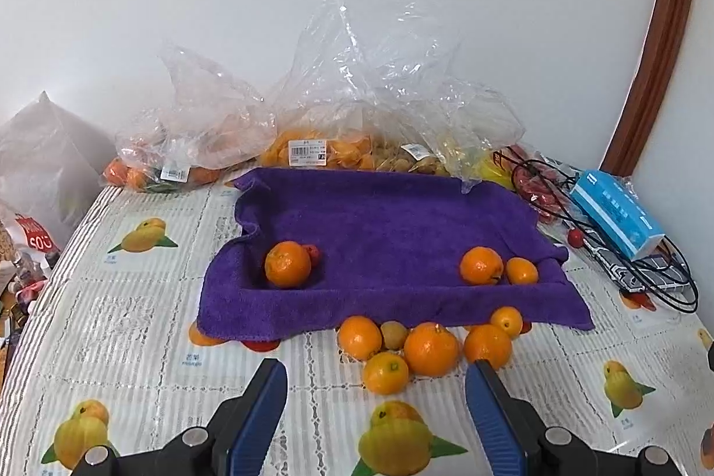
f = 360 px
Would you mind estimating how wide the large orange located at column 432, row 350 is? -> 4.3 cm
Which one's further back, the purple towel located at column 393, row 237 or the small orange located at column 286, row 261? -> the purple towel
